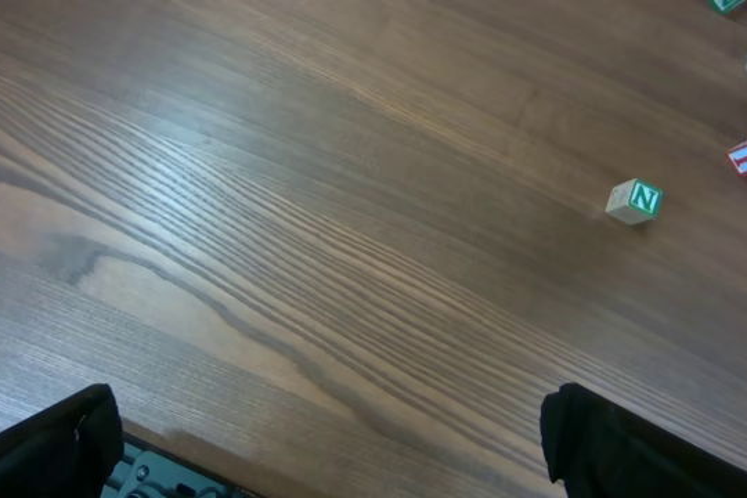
With respect to the gripper, is the pale wooden football-marked cube near (634, 201) located on the left or on the right?
Right
how far in front of the tool tip is the pale wooden football-marked cube near (634, 201), along the approach
In cm, please. Round it.
32 centimeters
